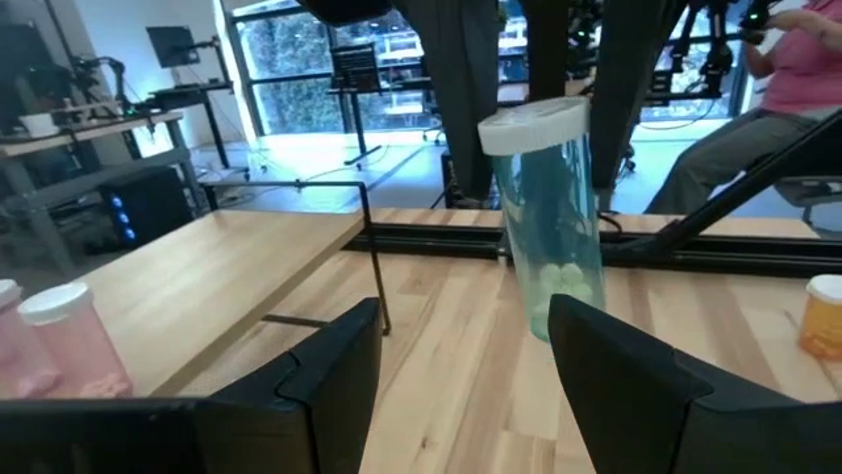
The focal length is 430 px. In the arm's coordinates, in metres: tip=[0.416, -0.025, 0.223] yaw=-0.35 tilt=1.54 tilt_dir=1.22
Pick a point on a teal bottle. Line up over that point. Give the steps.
Teal bottle: at (550, 216)
Going straight down, the gripper lands: below the picture
Gap right in the picture ~ 0.023 m
Gap up in the picture ~ 0.005 m
Picture right, in the arm's axes = (cos(yaw), sin(yaw)) = (cos(-0.35), sin(-0.35)) = (0.939, -0.343)
Picture up, in the arm's axes = (-sin(yaw), cos(yaw)) = (0.343, 0.939)
Move = gap right * picture right + gap up * picture up = 0.023 * (0.939, -0.343) + 0.005 * (0.343, 0.939) = (0.023, -0.003) m
Target = tip + move = (0.416, -0.025) + (0.023, -0.003) = (0.439, -0.028) m
Length of the move = sqrt(0.023**2 + (-0.003)**2) = 0.023 m
Already lined up (within 0.02 m)? 0.023 >= 0.02, so no
